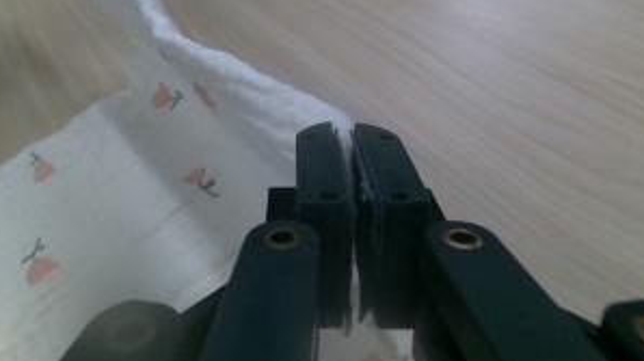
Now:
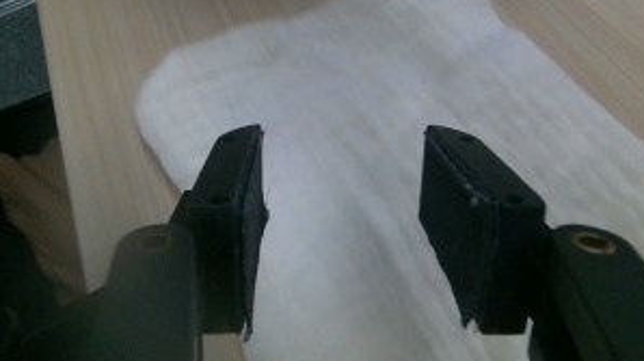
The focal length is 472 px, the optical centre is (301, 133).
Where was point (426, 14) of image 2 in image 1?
[114, 166]
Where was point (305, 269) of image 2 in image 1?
[0, 359]
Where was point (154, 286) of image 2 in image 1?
on the gripper
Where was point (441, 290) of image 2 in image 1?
hidden
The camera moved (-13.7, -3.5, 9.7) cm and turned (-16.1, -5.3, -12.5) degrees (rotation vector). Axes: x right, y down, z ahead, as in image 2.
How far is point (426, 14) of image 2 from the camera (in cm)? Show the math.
Same point in image 1: (114, 166)
Lens distortion: small
Corrected for the turn = (114, 166) rotated by (16.1, 5.3, 12.5) degrees = (170, -3)
Shift in x = 170 - 426 = -256 px
Pixels from centre = 170 - 301 = -131 px
Depth = (focal length * move right - pixels from centre * move ahead) / shift = (472 * (-13.7) - (-131) * 9.7) / (-256) = (-6466.4 - (-1270.7)) / (-256) = -5195.7 / (-256) = 20.3 cm
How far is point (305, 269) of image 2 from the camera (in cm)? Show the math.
Same point in image 1: (0, 359)
Lens distortion: small
Corrected for the turn = (0, 359) rotated by (16.1, 5.3, 12.5) degrees = (53, 150)
Shift in x = 53 - 305 = -252 px
Pixels from centre = 53 - 301 = -248 px
Depth = (focal length * move right - pixels from centre * move ahead) / shift = (472 * (-13.7) - (-248) * 9.7) / (-252) = (-6466.4 - (-2405.6)) / (-252) = -4060.8 / (-252) = 16.1 cm
